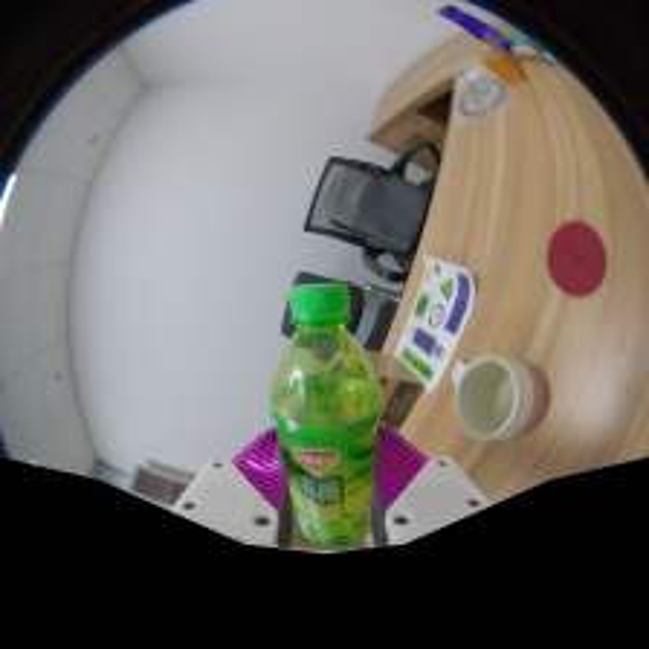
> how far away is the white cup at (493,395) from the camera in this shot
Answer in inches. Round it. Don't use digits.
nine inches
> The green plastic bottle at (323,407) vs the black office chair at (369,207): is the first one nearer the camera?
yep
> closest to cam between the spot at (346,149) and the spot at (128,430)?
the spot at (346,149)
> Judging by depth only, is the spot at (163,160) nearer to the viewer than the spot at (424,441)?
nope
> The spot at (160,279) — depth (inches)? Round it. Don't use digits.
fifty-three inches
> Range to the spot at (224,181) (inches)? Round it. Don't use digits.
fifty inches
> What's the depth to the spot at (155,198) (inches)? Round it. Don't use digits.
forty-six inches
